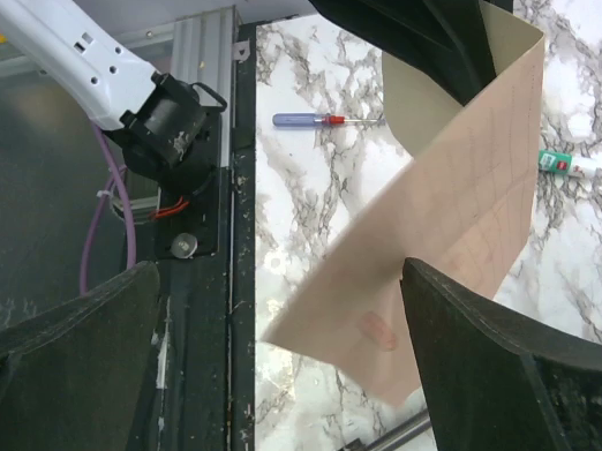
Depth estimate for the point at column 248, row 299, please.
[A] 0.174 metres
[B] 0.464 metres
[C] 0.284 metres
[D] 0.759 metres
[B]
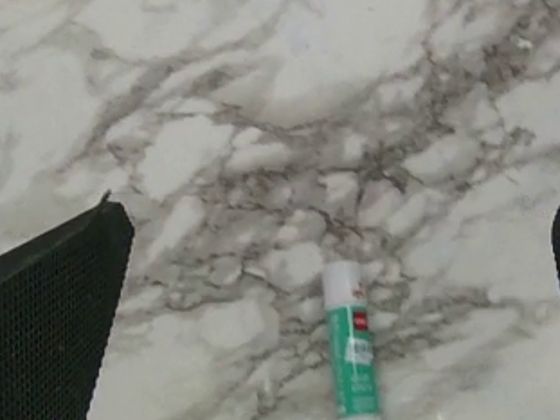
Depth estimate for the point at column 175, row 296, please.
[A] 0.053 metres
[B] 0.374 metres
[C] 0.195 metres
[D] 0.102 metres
[B]
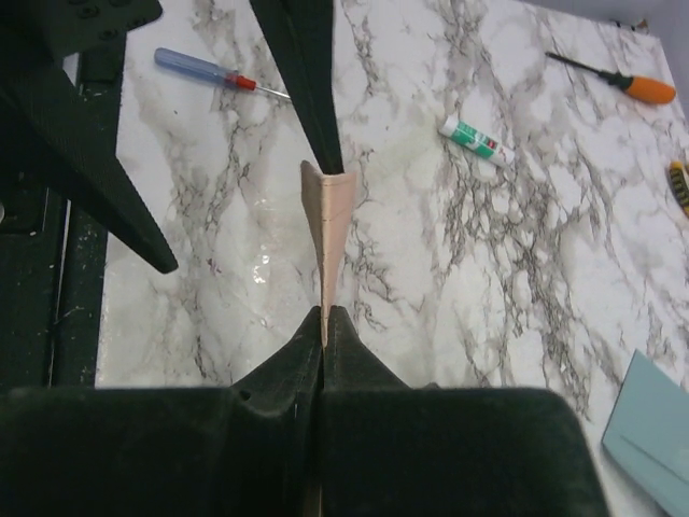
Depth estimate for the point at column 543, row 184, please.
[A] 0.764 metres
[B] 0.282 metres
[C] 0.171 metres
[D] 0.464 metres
[D]
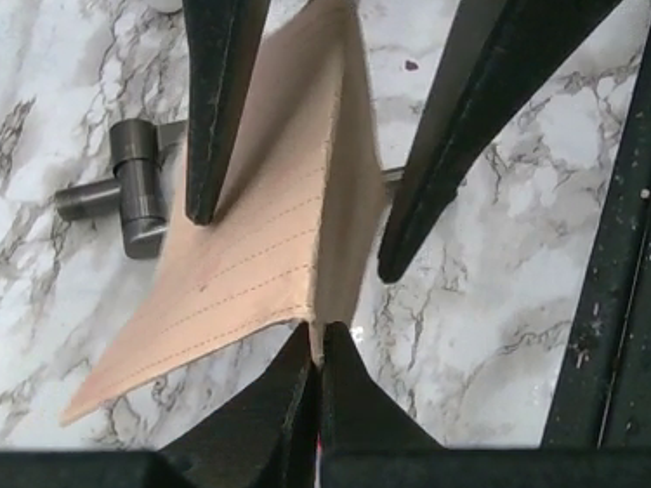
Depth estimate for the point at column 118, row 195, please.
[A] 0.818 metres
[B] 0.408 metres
[B]
